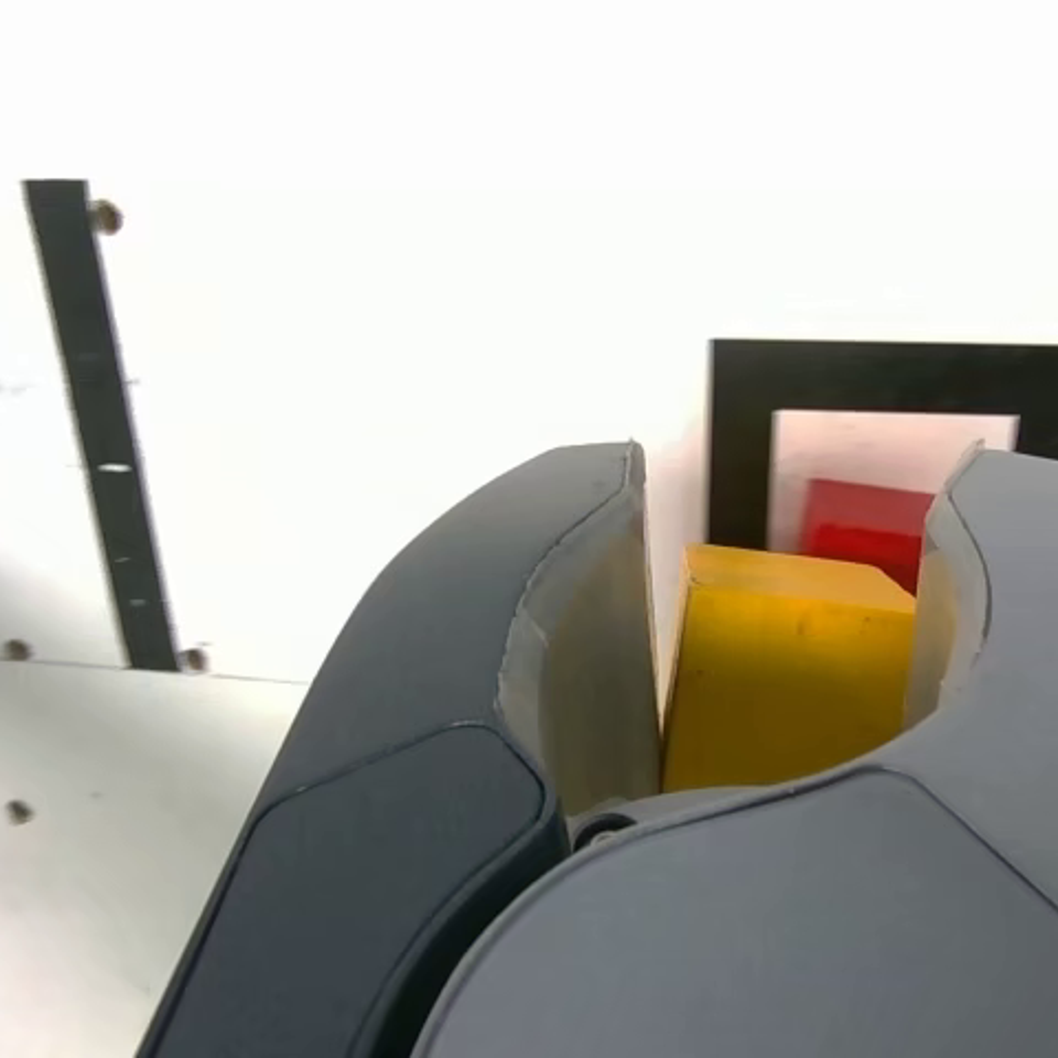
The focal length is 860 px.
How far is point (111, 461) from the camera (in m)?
0.259
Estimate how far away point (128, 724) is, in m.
0.289
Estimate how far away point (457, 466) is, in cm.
24.5
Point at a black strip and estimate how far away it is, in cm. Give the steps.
Pixel: (58, 203)
Opposite edges: (53, 181), (150, 669)
Size in the image = sqrt((150 - 53)^2 + (669 - 181)^2) = 498 px
Real size: about 14.9 cm
Depth = focal length * real size / size in the image = 860 * 14.9 / 498 = 25.7 cm
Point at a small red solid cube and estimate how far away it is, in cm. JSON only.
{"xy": [856, 523], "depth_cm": 19.7}
